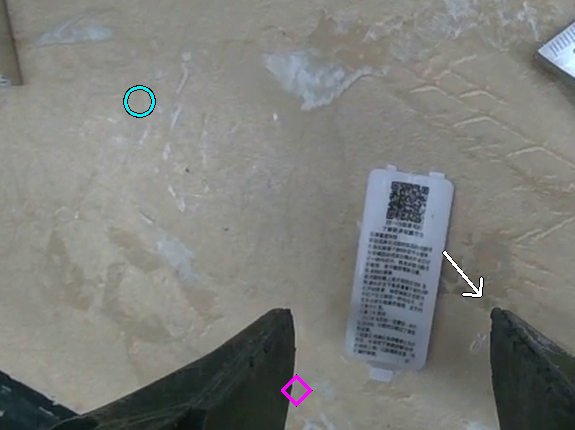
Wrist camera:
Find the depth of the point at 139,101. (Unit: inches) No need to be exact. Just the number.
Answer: 7
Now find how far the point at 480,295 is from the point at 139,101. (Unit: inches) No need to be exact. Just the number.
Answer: 4
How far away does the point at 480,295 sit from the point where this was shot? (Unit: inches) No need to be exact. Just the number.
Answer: 6
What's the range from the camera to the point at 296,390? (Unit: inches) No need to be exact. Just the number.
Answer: 7
